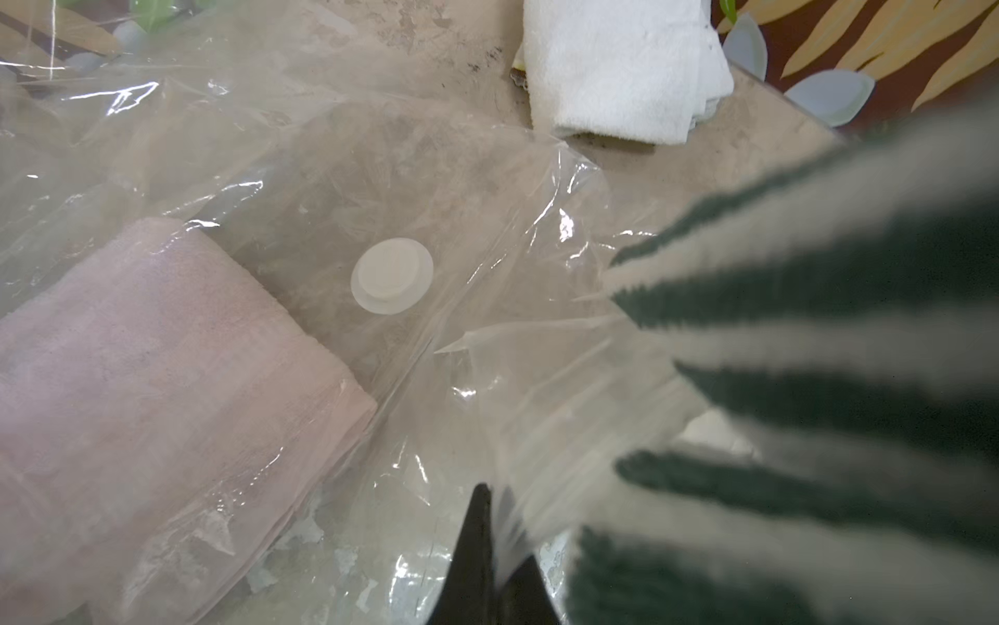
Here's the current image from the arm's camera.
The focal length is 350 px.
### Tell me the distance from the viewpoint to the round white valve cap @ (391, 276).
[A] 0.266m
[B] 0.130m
A

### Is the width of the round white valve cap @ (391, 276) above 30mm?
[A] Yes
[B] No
A

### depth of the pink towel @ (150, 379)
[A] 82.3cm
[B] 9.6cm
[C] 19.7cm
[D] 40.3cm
C

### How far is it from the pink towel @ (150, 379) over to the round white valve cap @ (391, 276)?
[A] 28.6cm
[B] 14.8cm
B

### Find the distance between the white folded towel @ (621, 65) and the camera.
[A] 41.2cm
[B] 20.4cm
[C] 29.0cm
C

